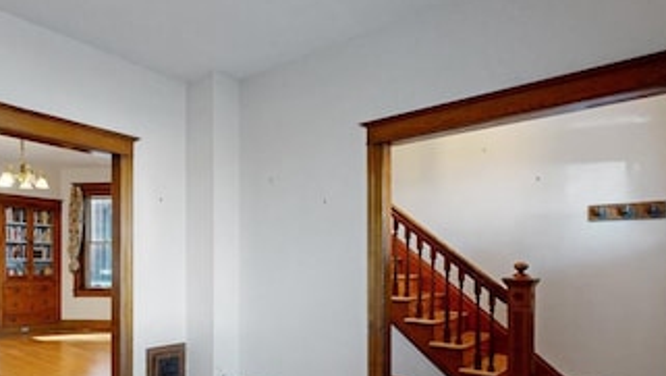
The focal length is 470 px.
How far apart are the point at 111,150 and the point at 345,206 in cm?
186

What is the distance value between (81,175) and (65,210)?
0.67 meters

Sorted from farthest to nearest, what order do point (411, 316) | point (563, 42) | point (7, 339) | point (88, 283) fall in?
point (88, 283) > point (7, 339) > point (411, 316) > point (563, 42)

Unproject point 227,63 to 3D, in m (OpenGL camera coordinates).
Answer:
(-0.91, 1.00, -3.94)

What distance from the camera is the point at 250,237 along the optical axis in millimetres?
4018

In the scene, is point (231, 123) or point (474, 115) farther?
point (231, 123)

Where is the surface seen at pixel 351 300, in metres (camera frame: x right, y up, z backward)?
(0.10, -0.82, -3.45)

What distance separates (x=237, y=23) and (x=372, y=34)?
96 centimetres

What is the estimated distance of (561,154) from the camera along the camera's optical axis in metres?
4.91

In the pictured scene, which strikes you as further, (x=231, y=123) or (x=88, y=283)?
(x=88, y=283)

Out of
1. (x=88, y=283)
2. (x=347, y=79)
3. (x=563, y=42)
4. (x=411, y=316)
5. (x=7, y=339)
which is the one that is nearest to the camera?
(x=563, y=42)

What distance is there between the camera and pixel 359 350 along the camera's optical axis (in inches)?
132

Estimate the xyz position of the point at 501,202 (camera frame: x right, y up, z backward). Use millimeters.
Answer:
(1503, -196, -5115)

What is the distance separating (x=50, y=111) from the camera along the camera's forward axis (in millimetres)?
3049

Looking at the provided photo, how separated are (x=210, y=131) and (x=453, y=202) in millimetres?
2666

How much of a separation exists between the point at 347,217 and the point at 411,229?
4.50 feet

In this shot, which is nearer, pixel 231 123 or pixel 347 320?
pixel 347 320

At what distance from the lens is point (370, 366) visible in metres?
3.28

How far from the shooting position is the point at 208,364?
3.69 m

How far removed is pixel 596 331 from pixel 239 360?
9.97 ft

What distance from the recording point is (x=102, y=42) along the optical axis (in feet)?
11.0

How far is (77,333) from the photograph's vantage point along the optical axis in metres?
6.75

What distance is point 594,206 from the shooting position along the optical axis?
4.72 meters
